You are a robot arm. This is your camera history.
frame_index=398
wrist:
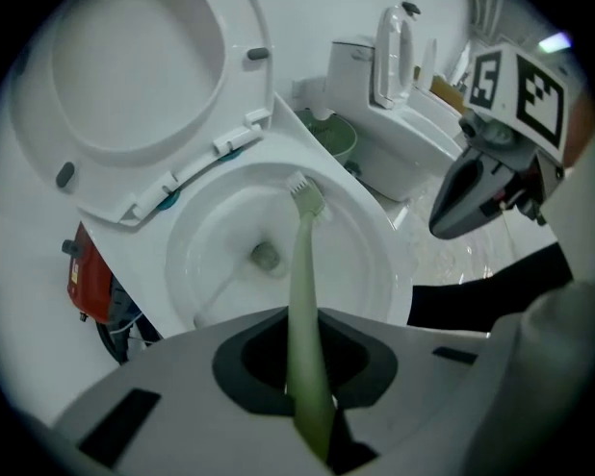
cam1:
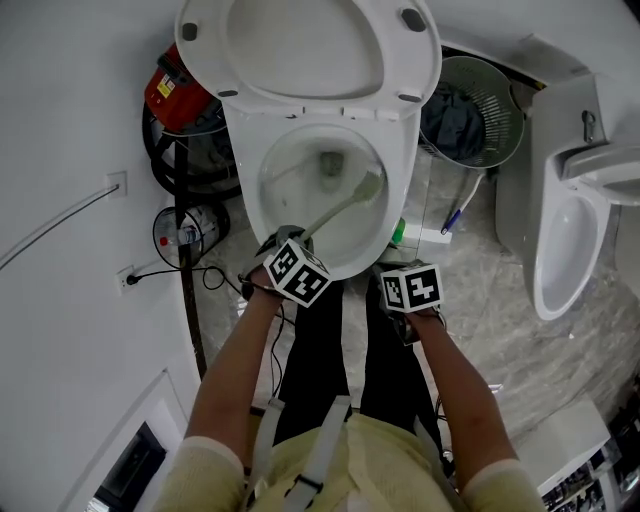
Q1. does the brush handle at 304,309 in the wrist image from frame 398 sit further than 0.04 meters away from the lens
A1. Yes

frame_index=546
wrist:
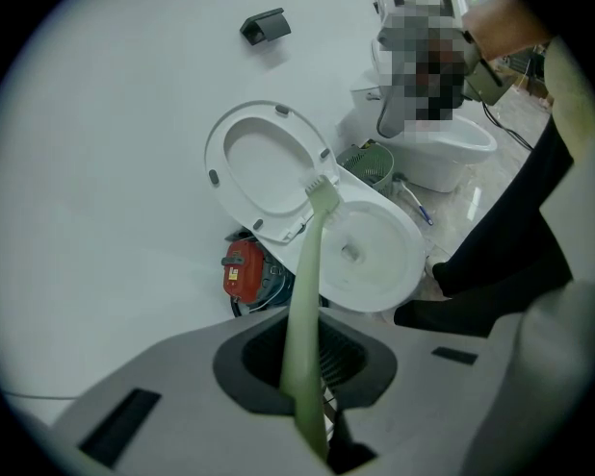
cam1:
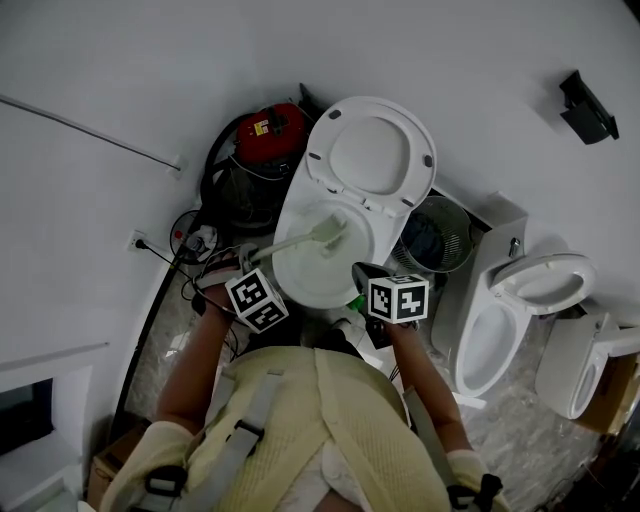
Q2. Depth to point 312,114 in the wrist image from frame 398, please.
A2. 0.537 meters or so.

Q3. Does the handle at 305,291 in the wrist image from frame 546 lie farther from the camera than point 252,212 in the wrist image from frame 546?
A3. No

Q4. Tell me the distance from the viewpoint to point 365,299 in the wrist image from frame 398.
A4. It's 0.224 meters away.

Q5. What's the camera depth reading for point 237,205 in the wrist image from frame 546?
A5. 0.399 meters from the camera.

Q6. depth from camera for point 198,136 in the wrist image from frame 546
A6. It's about 0.469 meters away.

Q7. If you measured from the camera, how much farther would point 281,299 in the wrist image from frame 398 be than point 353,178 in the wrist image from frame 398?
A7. Estimated 0.076 meters.

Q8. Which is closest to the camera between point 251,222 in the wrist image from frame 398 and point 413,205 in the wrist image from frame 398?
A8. Point 251,222 in the wrist image from frame 398 is closest.

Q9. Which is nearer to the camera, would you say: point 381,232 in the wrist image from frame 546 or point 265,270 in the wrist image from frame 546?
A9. point 381,232 in the wrist image from frame 546

